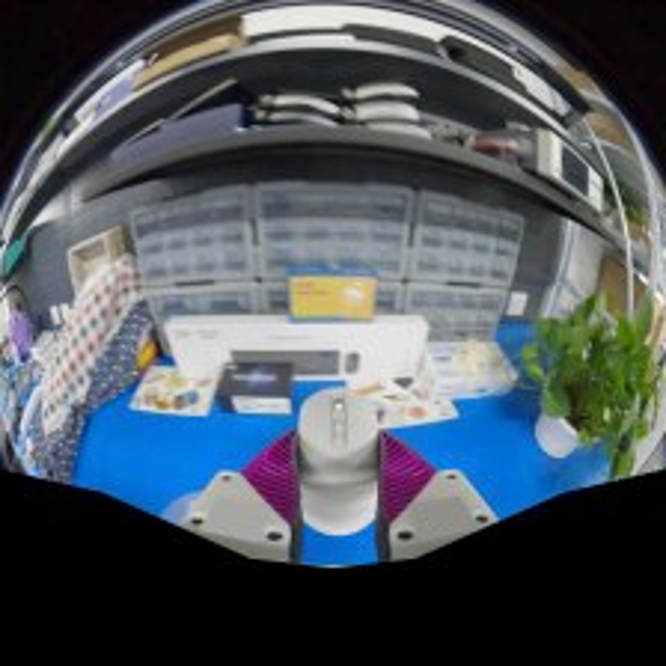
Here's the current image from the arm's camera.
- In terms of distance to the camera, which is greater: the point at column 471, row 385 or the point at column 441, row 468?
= point at column 471, row 385
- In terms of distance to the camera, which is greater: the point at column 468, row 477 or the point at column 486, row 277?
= point at column 486, row 277
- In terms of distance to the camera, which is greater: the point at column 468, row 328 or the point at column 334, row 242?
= point at column 468, row 328
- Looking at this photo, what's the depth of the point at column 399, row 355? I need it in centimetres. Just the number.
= 51.5
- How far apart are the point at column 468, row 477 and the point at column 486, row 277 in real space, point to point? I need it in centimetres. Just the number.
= 41.6
